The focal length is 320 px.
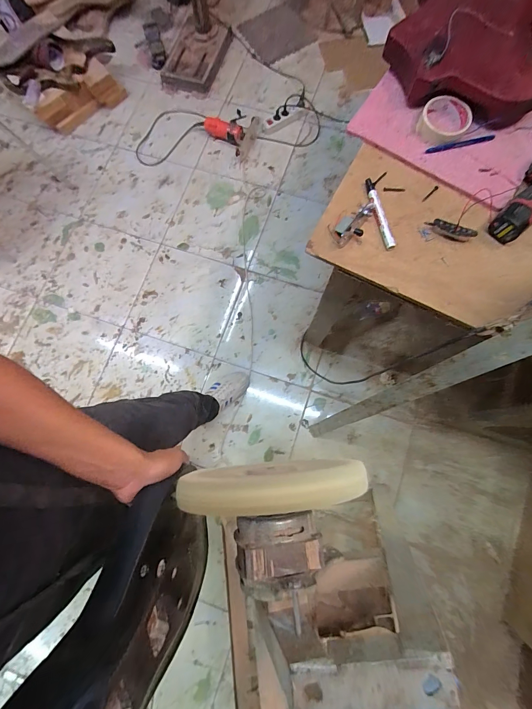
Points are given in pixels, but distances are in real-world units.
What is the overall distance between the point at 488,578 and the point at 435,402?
0.591 meters

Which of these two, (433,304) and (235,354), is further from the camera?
(235,354)

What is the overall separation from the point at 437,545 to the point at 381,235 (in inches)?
41.67

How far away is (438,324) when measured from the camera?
115.7cm

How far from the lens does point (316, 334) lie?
110.9 cm

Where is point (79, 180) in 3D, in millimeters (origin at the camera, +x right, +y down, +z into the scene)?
(-820, -766, 1403)

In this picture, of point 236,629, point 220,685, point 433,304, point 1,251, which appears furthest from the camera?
point 1,251

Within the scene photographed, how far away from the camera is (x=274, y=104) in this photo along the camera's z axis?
58.22 inches

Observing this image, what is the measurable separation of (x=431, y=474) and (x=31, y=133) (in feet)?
7.391

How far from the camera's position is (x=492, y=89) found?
574 mm

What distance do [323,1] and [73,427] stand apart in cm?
216.6

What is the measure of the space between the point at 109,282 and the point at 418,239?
1.166m

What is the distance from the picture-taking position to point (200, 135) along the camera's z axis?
1435mm

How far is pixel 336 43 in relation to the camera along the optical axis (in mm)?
1491

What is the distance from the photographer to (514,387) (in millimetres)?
1052

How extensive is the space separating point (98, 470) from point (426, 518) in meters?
1.111

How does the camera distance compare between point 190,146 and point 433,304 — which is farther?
point 190,146

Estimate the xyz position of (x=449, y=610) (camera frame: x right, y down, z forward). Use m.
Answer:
(0.593, 0.825, 1.031)

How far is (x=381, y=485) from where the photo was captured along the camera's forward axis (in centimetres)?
111.8

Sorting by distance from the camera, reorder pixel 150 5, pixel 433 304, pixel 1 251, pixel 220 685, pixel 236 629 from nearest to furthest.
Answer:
pixel 433 304 < pixel 236 629 < pixel 220 685 < pixel 1 251 < pixel 150 5

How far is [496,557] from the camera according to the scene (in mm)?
1042

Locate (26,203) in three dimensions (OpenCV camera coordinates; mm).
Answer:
(-1058, -669, 1412)

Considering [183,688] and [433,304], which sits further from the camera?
[183,688]
